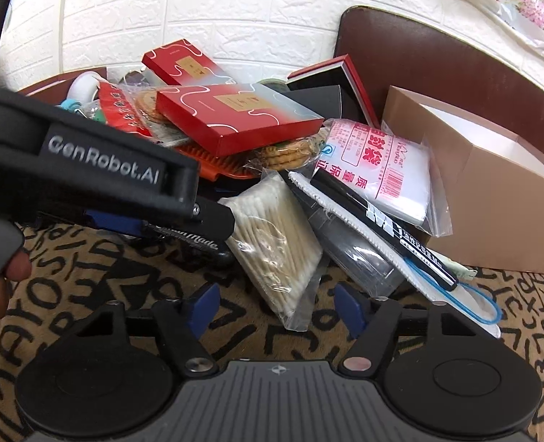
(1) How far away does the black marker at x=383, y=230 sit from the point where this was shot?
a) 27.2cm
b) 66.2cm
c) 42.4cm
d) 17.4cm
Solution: d)
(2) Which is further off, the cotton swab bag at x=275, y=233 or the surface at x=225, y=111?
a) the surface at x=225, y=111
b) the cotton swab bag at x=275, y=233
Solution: a)
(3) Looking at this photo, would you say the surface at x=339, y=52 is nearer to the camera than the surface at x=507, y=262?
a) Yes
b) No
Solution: b)
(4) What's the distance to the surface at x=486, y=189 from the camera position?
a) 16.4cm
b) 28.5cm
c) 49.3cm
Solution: a)
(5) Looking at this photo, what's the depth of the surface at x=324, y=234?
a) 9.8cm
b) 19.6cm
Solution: b)
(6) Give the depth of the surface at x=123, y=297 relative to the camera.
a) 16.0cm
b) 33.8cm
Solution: a)
